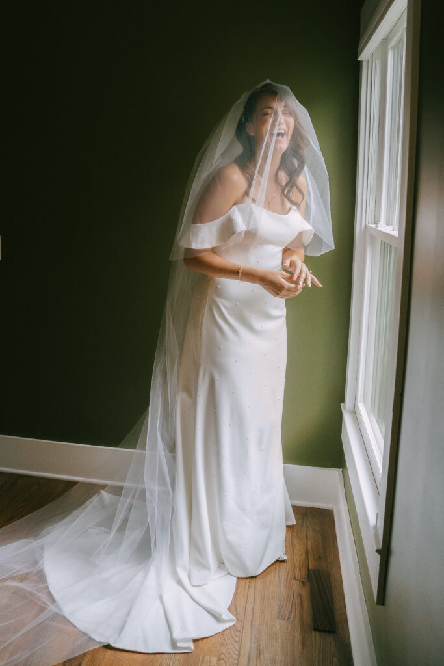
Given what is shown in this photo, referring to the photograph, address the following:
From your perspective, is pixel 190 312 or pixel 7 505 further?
pixel 7 505

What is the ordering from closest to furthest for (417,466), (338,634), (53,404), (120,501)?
(417,466), (338,634), (120,501), (53,404)

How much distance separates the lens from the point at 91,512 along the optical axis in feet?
8.40

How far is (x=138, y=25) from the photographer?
101 inches

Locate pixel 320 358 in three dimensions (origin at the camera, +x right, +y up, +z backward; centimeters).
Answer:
(44, -12, -273)

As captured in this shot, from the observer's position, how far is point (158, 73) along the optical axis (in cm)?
258

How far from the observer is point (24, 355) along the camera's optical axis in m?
2.97

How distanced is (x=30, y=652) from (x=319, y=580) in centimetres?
106

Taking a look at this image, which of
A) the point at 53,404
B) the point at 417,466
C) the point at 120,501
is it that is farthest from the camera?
the point at 53,404

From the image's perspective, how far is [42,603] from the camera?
2.10 m

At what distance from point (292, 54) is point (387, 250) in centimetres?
94

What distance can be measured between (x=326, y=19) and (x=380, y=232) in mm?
956

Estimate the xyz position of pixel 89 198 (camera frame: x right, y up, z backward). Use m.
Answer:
(-0.60, 0.61, -2.75)

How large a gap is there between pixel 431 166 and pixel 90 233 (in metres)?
1.89

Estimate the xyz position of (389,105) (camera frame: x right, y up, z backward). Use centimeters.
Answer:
(60, 81, -216)

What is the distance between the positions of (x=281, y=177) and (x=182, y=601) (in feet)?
4.98

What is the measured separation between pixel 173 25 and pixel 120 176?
26.1 inches

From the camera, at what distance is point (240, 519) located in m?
2.29

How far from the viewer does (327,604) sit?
2.17m

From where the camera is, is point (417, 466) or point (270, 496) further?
point (270, 496)

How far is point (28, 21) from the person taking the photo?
2.63 metres

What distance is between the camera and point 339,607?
7.07 ft
